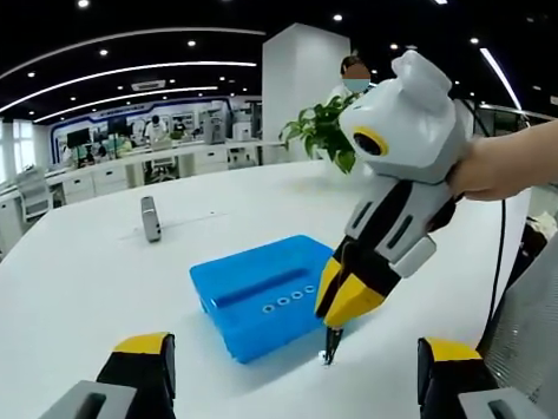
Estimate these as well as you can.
closest to cam between the spot at column 309, row 303 and the spot at column 343, row 269?
The spot at column 343, row 269

Which one is more distant from the lens: the spot at column 400, row 164 or the spot at column 113, row 220?
The spot at column 113, row 220

Please tell me the depth of the spot at column 418, row 176 as seen from the camera. Answer in m.
~0.145 m

What depth would a depth sensor at the camera report for the spot at column 214, row 178? Answer in m.
~1.018 m

From the camera, how far is the spot at column 405, row 406? Answer in m.
~0.136 m

Estimate the real-world distance between the spot at column 418, row 176 and the spot at column 309, row 303. Answer in m.
~0.149 m

